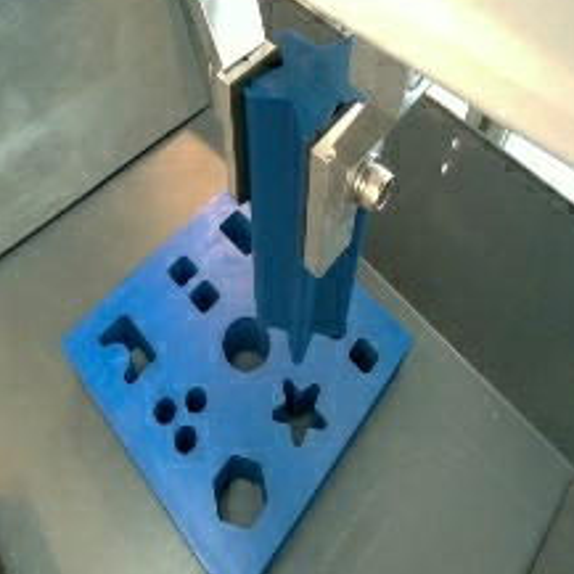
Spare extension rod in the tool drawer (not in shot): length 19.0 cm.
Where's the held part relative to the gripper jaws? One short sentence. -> It is clamped between the two metal jaws.
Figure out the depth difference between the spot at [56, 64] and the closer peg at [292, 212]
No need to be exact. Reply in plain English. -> by 0.34 metres
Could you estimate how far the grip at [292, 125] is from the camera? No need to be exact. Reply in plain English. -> It's about 0.12 metres away.
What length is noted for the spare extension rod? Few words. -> 19.0 cm
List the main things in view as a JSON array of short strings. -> ["blue star-shaped peg", "blue board with shaped holes", "metal gripper jaws", "bolt on gripper jaw", "grey surface", "dark panels"]
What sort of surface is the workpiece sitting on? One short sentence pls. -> It sits on a smooth, plain grey surface with dark panels around it.
